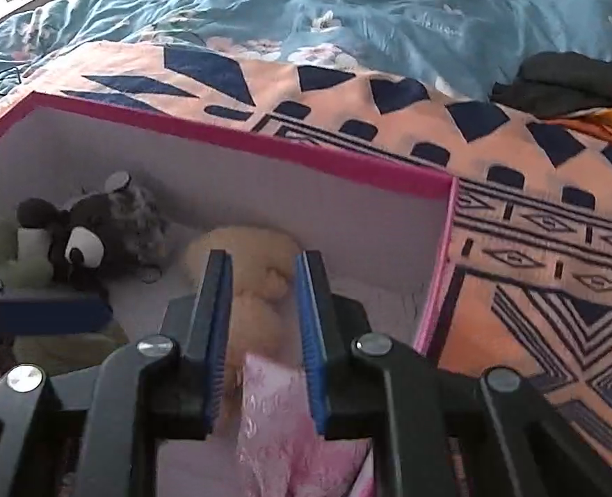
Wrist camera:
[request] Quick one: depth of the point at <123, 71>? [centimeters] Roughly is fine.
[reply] Around 46 centimeters.
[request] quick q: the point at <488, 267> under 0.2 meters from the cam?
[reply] Nope.
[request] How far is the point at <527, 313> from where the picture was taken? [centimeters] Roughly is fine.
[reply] Around 24 centimeters.
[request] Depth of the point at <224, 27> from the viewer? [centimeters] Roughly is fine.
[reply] About 67 centimeters.
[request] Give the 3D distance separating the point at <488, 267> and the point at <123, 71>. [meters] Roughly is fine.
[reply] Roughly 0.46 meters in a straight line.
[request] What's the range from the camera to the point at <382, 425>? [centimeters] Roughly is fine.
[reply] Approximately 7 centimeters.
